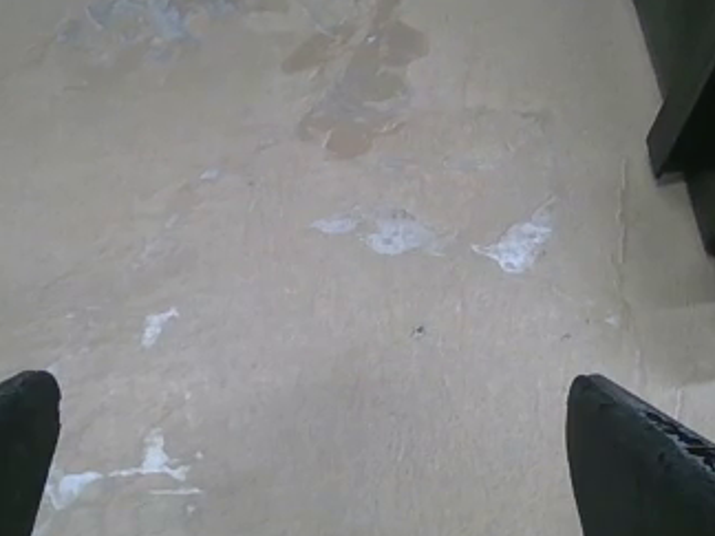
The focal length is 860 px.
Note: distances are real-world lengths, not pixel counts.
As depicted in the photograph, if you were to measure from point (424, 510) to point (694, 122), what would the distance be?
4.93 inches

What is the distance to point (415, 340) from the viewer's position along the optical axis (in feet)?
0.79

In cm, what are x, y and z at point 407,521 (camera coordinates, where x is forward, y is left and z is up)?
(21.9, -1.3, -6.4)

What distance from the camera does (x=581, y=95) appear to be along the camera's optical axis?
0.905 ft

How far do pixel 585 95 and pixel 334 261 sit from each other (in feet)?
0.33

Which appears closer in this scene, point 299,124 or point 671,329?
point 671,329

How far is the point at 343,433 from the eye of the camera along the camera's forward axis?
230 millimetres

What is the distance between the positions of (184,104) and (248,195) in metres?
0.04

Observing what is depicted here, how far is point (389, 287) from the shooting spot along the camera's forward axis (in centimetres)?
24.8

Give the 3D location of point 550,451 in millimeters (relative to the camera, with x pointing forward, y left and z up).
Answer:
(226, -51, -48)

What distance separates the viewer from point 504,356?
238 mm

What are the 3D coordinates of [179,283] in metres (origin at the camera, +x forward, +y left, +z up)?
(0.251, 0.052, -0.004)

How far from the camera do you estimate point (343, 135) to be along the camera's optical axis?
0.892ft

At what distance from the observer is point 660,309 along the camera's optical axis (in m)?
0.24

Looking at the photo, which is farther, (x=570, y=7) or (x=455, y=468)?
(x=570, y=7)

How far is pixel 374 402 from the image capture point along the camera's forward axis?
0.23 metres

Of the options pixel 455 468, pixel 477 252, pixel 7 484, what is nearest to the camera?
pixel 7 484

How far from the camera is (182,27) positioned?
29.4 centimetres

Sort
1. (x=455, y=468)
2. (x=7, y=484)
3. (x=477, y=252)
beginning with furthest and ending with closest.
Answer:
(x=477, y=252)
(x=455, y=468)
(x=7, y=484)

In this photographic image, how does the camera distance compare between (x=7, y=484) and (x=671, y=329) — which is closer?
(x=7, y=484)

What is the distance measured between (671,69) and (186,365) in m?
0.17

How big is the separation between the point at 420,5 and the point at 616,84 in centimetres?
7.2

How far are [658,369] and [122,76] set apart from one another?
7.57 inches
